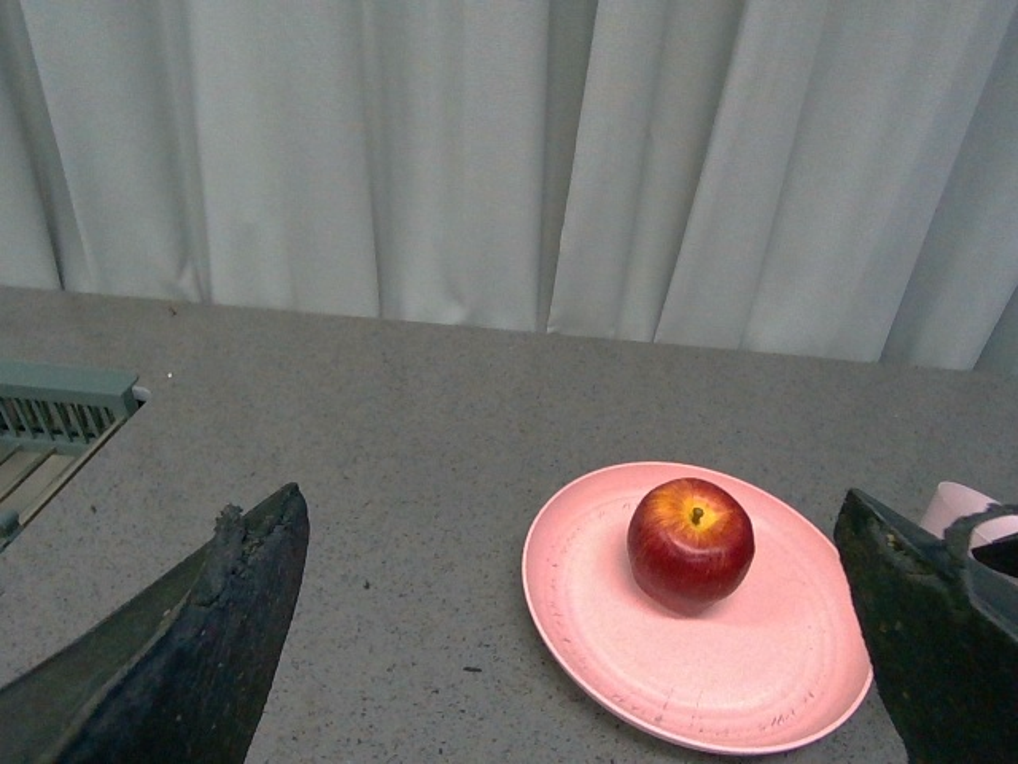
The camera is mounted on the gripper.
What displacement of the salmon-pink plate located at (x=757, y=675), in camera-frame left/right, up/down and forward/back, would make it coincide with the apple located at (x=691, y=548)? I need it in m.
left by 0.041, up by 0.078 and forward by 0.002
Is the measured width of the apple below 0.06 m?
no
